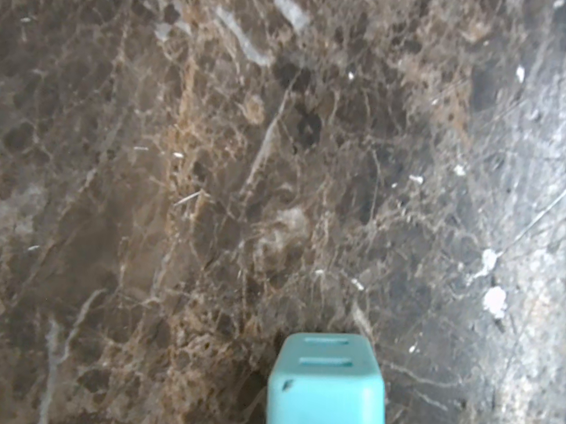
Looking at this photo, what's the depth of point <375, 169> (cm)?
12.4 cm
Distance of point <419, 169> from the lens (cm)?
12.2 cm
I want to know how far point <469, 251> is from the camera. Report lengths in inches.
4.7 in
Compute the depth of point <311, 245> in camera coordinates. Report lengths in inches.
4.9 in
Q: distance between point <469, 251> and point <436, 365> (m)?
0.036 m
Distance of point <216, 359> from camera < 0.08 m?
no
